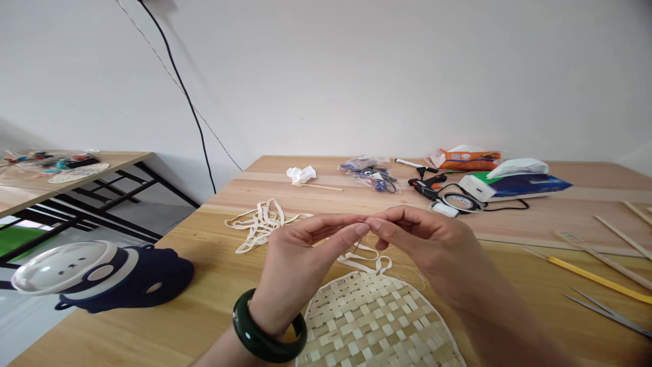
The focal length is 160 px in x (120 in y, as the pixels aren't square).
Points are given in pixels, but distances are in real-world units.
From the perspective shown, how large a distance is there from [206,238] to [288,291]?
1.283ft

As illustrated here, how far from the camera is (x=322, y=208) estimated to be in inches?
17.26

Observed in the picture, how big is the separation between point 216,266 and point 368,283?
305mm

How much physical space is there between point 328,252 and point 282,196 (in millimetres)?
388

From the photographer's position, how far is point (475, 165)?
0.520m

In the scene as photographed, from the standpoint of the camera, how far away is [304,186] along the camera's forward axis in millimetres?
531

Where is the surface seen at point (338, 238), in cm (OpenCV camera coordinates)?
(1.2, 6.1, 13.8)

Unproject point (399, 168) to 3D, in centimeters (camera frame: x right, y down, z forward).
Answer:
(27.0, -7.8, 57.5)

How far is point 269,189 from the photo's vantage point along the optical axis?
534mm

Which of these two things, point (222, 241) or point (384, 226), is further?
point (222, 241)

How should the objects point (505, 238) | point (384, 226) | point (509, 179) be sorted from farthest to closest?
point (509, 179)
point (505, 238)
point (384, 226)

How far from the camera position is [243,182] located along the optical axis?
0.587m

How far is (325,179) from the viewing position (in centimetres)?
55.5

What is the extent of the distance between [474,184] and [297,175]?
0.496m

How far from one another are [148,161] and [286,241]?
140.0cm

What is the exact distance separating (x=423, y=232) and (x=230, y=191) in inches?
22.37

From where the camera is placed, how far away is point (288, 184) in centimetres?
55.2

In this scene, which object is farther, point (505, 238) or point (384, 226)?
point (505, 238)

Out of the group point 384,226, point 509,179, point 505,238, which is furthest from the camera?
point 509,179

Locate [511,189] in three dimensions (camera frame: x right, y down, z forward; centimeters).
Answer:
(46.2, 1.7, 39.7)

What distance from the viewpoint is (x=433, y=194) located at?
42.6 cm

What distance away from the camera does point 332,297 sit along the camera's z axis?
266mm
